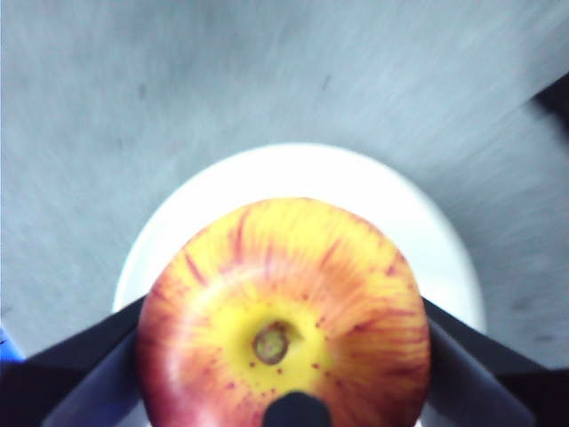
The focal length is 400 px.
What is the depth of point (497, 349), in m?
0.090
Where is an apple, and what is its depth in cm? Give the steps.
Location: (289, 297)
Endpoints: (141, 312), (424, 312)
Apparent size = 424 - 141 = 283 px
True size: about 6.5 cm
Depth = focal length * true size / apparent size = 400 * 6.5 / 283 = 9.2 cm
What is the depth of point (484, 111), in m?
0.271
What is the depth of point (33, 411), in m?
0.067
